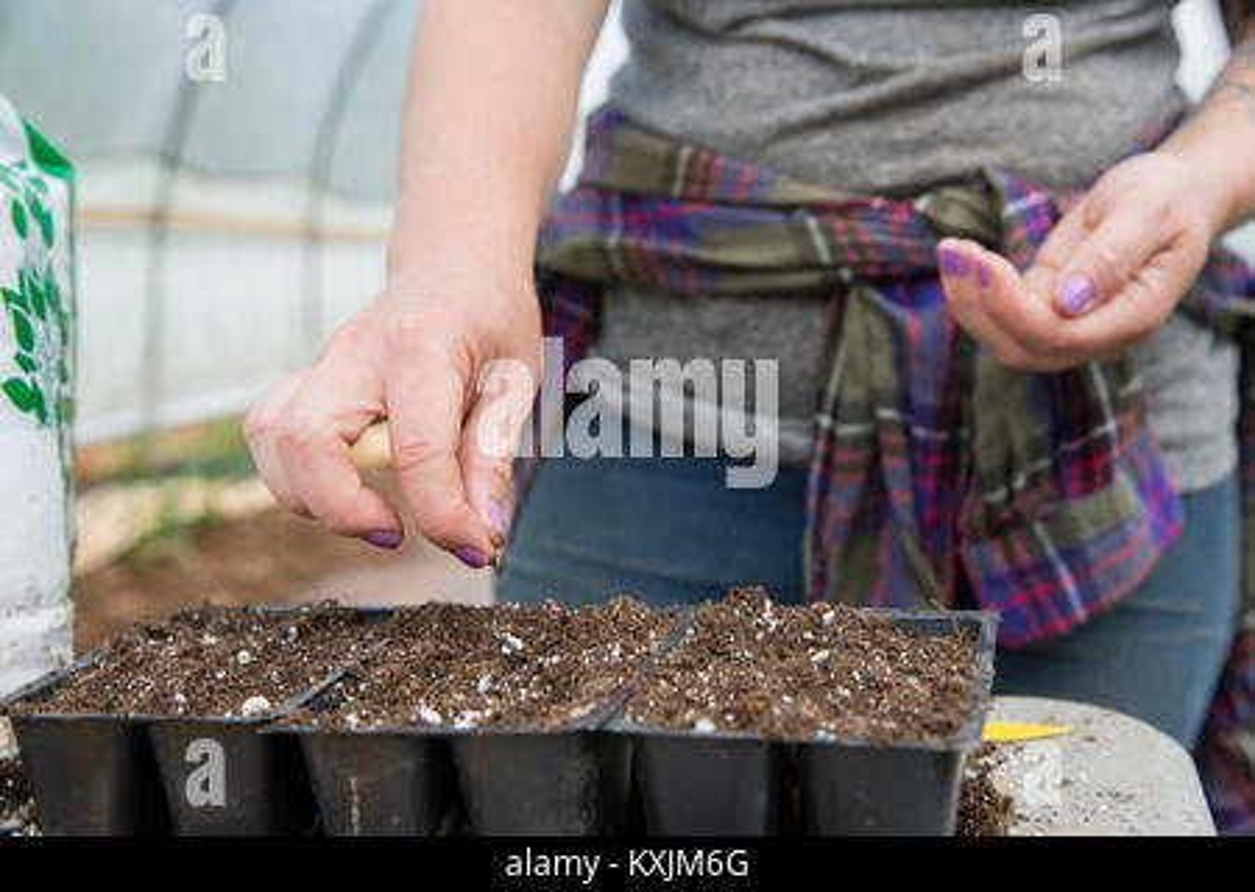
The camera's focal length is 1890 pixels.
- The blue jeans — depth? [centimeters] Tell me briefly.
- I'd estimate 95 centimeters.
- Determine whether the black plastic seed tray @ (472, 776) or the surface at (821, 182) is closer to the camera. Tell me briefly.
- The black plastic seed tray @ (472, 776) is in front.
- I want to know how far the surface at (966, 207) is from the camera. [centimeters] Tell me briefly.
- 90 centimeters, roughly.
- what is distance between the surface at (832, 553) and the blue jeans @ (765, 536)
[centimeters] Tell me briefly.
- I get 4 centimeters.
